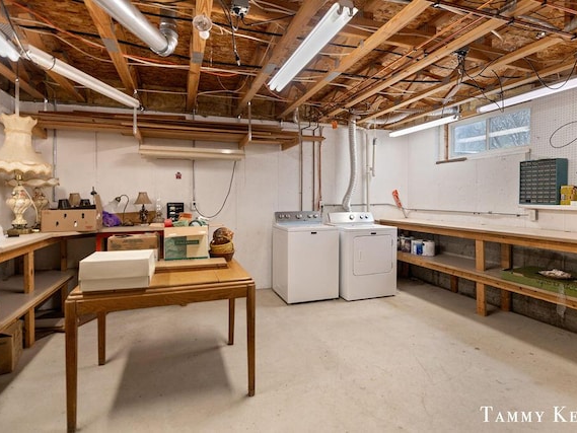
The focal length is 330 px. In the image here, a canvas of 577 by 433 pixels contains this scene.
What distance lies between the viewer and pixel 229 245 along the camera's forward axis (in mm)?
2559

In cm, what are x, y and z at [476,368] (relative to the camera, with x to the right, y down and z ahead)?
(140, 114, 242)

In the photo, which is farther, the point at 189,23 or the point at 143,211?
the point at 143,211

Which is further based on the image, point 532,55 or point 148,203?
point 148,203

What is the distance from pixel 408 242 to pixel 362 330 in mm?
2108

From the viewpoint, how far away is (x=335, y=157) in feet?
16.5

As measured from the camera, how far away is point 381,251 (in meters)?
4.19

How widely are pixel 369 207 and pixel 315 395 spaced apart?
11.8ft

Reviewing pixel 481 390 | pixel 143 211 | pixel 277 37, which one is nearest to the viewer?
pixel 481 390

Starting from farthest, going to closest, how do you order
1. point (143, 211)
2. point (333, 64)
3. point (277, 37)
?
point (143, 211)
point (333, 64)
point (277, 37)

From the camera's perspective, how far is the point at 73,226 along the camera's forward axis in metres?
3.24

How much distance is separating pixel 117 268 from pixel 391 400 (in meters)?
1.82

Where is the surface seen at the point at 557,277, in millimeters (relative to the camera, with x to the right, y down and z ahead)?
(2459, 556, 2939)

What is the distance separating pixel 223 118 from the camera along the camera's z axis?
14.7 feet

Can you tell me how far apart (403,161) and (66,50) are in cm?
472

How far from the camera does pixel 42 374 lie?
2385mm

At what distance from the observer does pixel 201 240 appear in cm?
239

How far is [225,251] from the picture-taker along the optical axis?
2536mm

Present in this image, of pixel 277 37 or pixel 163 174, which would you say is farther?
pixel 163 174

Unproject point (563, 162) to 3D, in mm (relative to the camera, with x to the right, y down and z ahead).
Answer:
(2747, -537, 3209)

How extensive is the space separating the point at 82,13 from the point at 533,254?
15.8 feet

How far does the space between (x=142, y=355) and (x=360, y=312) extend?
87.2 inches

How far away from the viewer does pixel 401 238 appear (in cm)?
494
